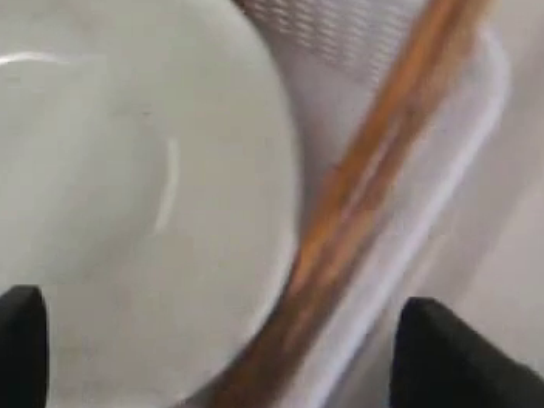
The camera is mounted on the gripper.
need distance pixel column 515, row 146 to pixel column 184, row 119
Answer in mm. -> 113 mm or so.
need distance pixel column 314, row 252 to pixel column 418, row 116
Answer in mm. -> 49 mm or so.
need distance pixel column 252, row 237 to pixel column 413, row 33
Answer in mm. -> 75 mm or so.
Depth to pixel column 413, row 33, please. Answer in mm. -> The camera is 185 mm from pixel column 413, row 33.
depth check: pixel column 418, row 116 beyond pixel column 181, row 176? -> No
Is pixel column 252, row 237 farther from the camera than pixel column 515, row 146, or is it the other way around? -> Probably pixel column 515, row 146.
